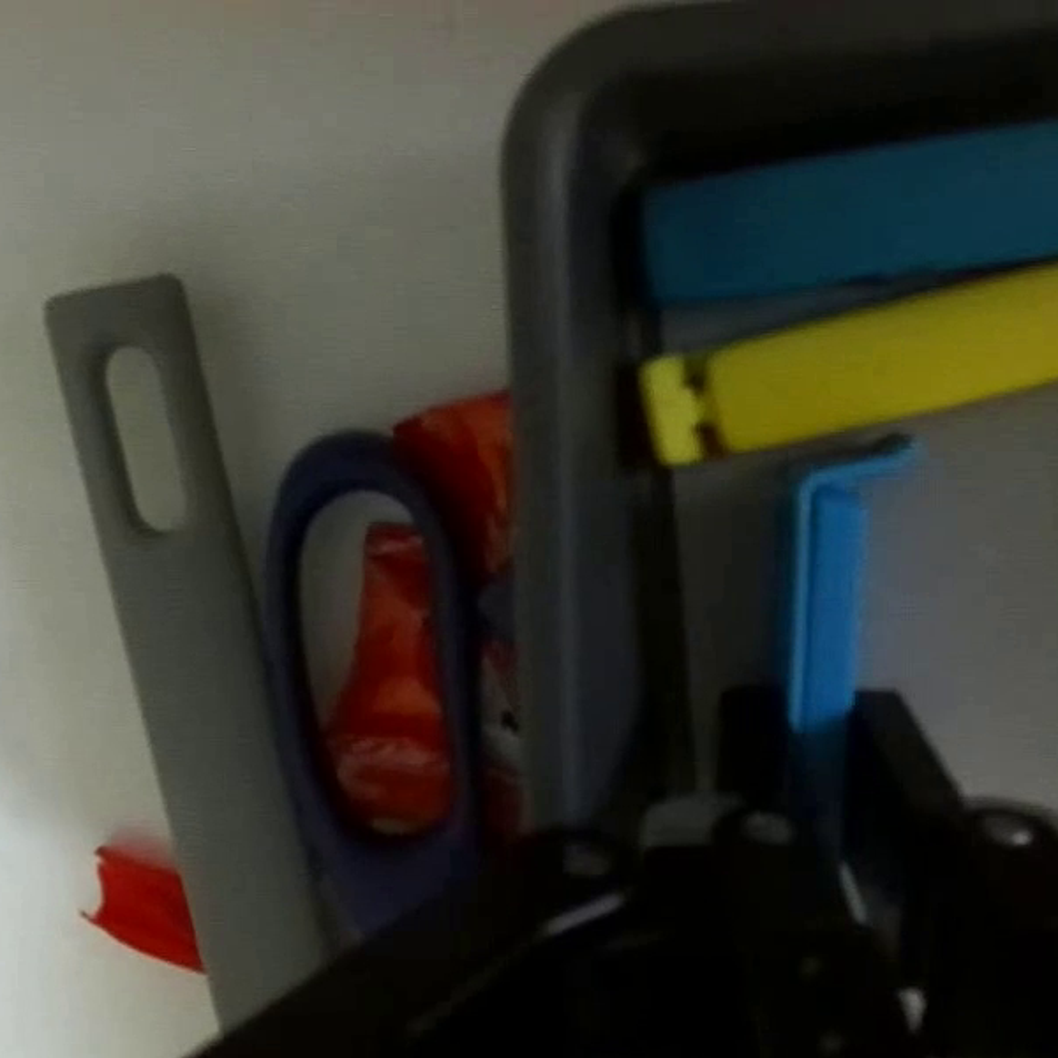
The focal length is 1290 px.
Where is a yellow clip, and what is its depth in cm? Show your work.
Location: (974, 341)
Opposite edges: (879, 305), (906, 416)
Apparent size = √((906 − 879)² + (416 − 305)²) = 114 px
True size ≈ 1.4 cm
Distance from the camera = focal length × true size / apparent size = 1290 × 1.4 / 114 = 15.8 cm
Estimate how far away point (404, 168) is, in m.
0.178
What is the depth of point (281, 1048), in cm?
9.5
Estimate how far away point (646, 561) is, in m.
0.172
